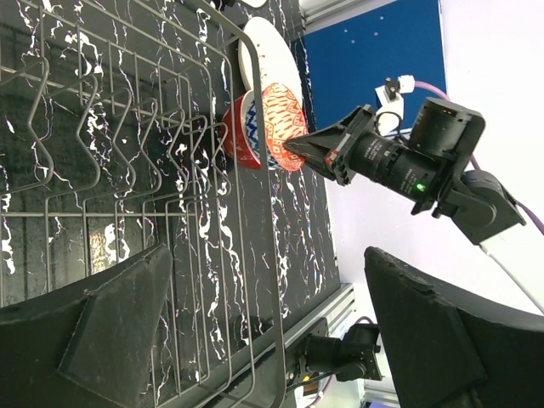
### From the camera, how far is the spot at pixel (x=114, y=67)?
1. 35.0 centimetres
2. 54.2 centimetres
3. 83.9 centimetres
1. 35.0 centimetres

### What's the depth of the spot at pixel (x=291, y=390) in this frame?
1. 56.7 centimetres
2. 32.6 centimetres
1. 56.7 centimetres

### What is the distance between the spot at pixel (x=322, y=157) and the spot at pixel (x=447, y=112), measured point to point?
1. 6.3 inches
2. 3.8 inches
1. 6.3 inches

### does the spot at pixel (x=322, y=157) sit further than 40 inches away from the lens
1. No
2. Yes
1. No

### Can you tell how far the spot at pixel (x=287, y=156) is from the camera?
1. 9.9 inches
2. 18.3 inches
2. 18.3 inches

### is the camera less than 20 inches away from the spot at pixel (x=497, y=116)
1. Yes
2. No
2. No

